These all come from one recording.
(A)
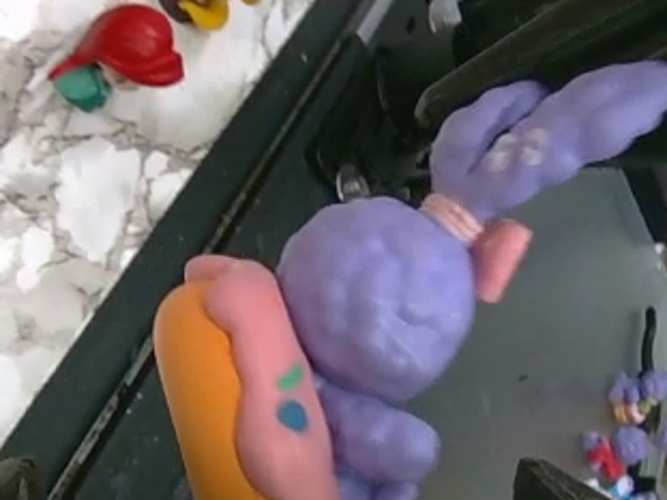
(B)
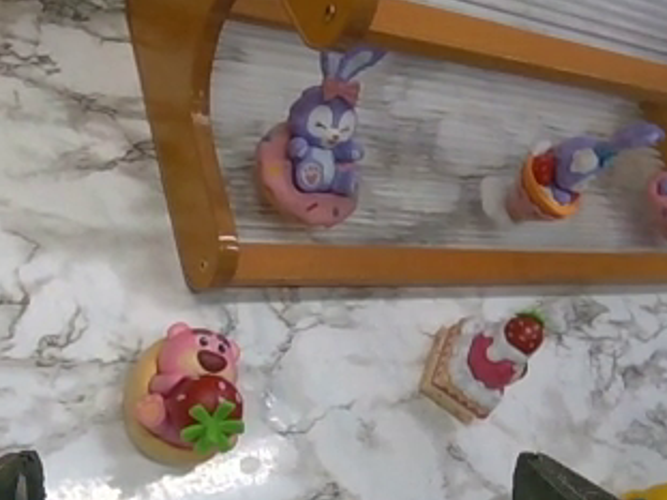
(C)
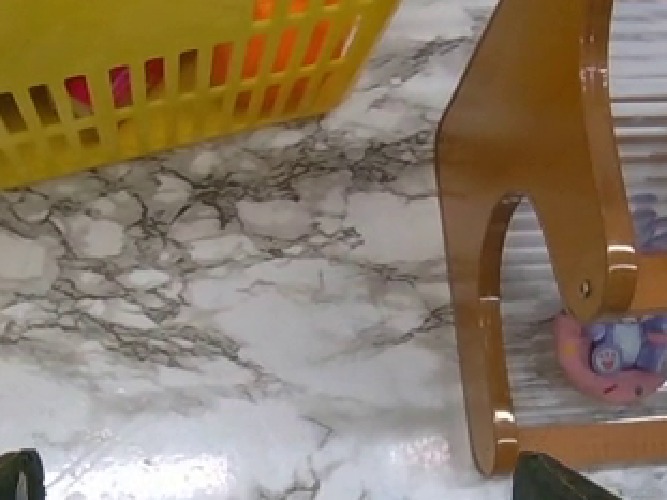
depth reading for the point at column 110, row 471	15.7 inches
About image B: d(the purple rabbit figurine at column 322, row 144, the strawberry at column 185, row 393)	6.4 inches
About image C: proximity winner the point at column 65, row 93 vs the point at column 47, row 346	the point at column 65, row 93
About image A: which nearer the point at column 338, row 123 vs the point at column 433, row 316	the point at column 433, row 316
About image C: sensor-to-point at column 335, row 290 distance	17.6 inches
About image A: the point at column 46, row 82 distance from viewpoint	13.9 inches
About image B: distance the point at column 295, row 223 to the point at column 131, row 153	3.7 inches
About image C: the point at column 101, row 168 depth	17.9 inches
